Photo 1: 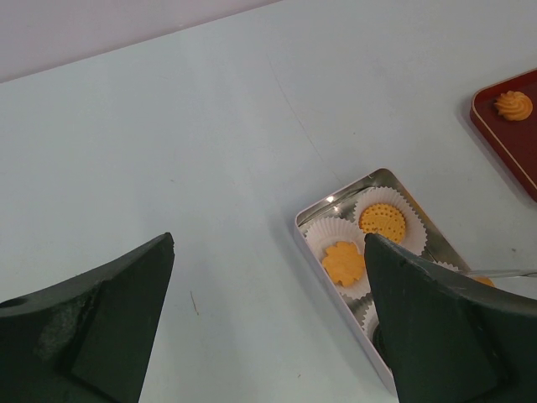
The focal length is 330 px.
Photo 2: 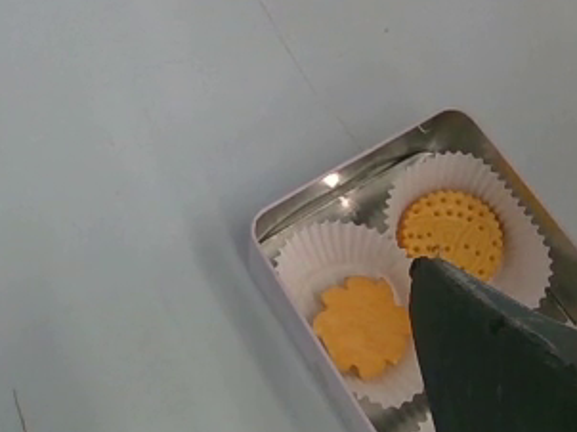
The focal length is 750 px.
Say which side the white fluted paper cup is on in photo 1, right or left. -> right
